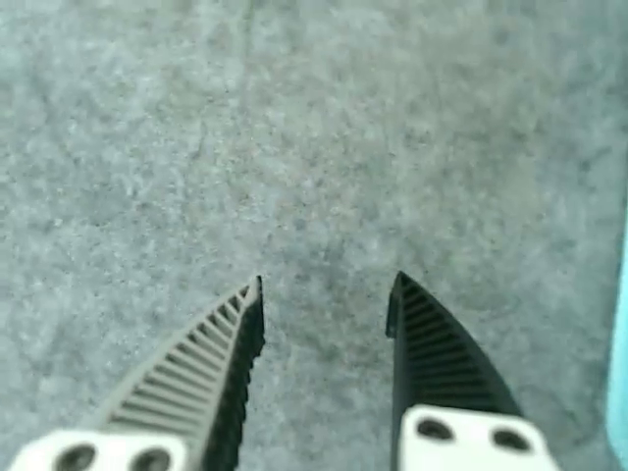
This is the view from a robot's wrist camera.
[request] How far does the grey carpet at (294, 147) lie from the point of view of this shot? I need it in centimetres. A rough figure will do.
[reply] Looks like 15 cm.
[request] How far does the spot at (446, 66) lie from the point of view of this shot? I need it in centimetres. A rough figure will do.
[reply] Looks like 15 cm.
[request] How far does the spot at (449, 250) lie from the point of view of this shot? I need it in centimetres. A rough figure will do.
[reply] Looks like 14 cm.
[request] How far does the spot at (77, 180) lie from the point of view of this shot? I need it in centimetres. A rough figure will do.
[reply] Looks like 15 cm.
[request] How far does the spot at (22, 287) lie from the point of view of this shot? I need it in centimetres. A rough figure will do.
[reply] Looks like 15 cm.
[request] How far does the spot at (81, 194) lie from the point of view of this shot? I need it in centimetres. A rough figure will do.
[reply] Looks like 15 cm.
